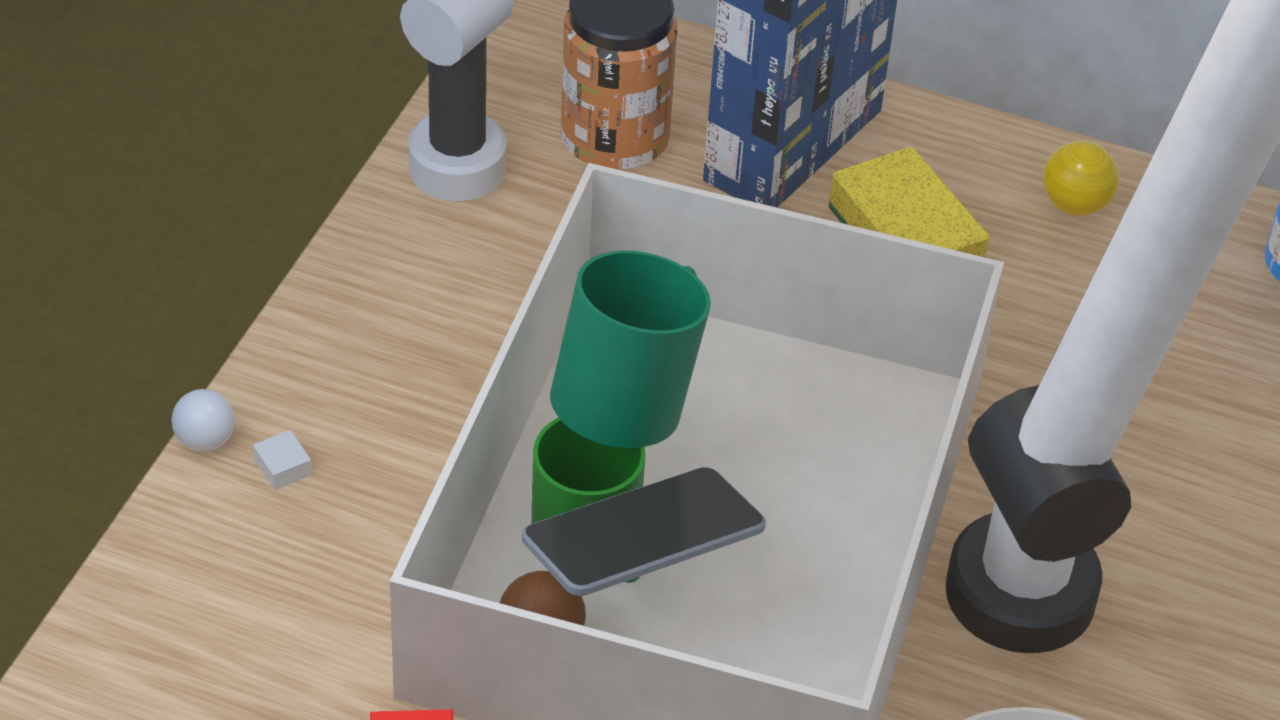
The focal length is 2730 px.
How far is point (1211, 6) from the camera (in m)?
2.257
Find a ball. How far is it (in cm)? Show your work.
Pixel: (203, 420)
Edge pixels: (181, 442), (225, 398)
Apparent size = √((225 − 181)² + (442 − 398)²) = 62 px
Real size ≈ 4.2 cm
Depth = focal length × real size / apparent size = 2730 × 4.2 / 62 = 184.9 cm
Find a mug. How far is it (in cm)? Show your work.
Pixel: (623, 362)
Edge pixels: (605, 444), (653, 254)
Apparent size = √((653 − 605)² + (444 − 254)²) = 196 px
Real size ≈ 12.9 cm
Depth = focal length × real size / apparent size = 2730 × 12.9 / 196 = 179.7 cm
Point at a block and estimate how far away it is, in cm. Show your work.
Pixel: (282, 459)
Edge pixels: (260, 468), (304, 450)
Apparent size = √((304 − 260)² + (468 − 450)²) = 48 px
Real size ≈ 3.3 cm
Depth = focal length × real size / apparent size = 2730 × 3.3 / 48 = 187.7 cm
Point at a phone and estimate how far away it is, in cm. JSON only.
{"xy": [642, 530], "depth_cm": 172.8}
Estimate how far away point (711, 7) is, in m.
2.462
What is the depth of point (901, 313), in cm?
193.1
